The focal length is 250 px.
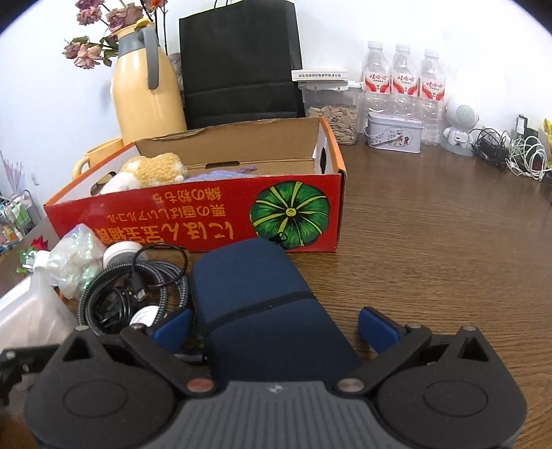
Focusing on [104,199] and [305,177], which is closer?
[305,177]

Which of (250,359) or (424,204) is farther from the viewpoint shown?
(424,204)

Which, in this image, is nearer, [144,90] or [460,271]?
[460,271]

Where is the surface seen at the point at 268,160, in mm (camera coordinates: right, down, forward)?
(-12, -139, 387)

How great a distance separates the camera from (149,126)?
15.58 inches

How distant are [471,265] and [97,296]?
1.017 ft

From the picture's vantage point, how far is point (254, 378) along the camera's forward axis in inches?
3.78

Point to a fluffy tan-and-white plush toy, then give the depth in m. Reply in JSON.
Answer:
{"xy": [152, 171], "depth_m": 0.301}

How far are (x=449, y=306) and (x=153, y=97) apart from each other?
51.6 cm

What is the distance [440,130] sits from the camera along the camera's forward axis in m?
0.44

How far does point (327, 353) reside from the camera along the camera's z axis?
0.344ft

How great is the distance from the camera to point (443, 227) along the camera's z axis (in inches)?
8.88

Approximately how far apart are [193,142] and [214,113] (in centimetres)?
16.6

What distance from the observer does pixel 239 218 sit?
19.3 cm

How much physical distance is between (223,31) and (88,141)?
2.407 feet

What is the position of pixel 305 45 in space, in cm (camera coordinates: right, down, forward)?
(6.6, -45.8, 44.0)

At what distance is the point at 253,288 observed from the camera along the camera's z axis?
13.9 cm

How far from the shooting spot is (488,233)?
211 mm
